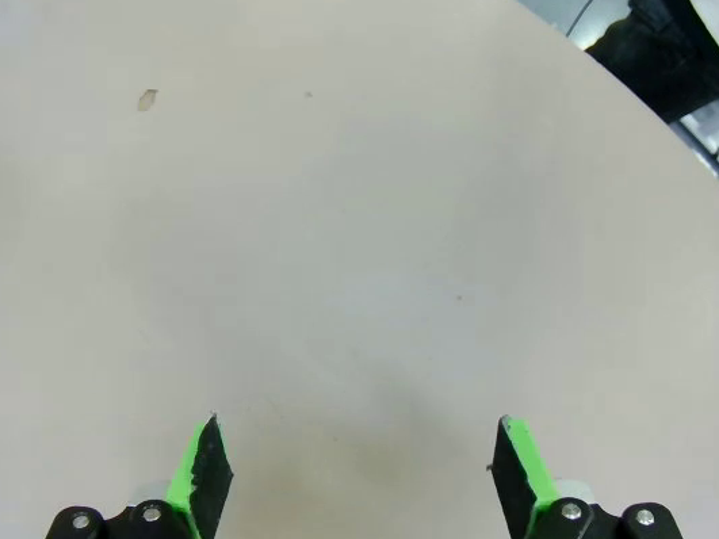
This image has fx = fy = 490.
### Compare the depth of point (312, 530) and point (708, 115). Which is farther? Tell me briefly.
Point (708, 115) is more distant.

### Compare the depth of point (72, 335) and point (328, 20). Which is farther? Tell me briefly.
Point (328, 20) is more distant.

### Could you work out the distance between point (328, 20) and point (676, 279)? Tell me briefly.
About 11.5 inches.

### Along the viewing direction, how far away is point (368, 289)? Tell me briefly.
Roughly 10.1 inches from the viewpoint.

